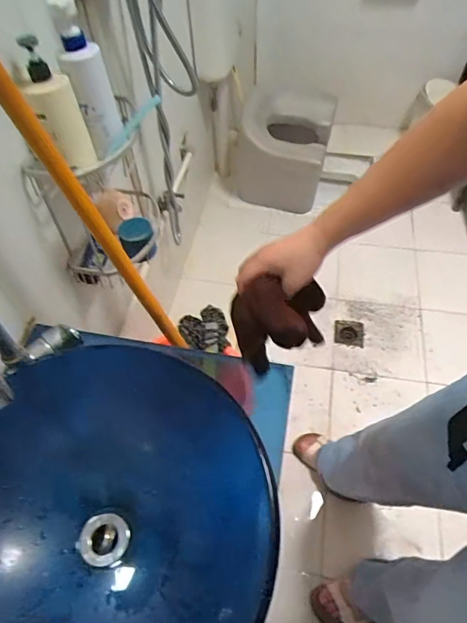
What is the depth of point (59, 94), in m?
0.617
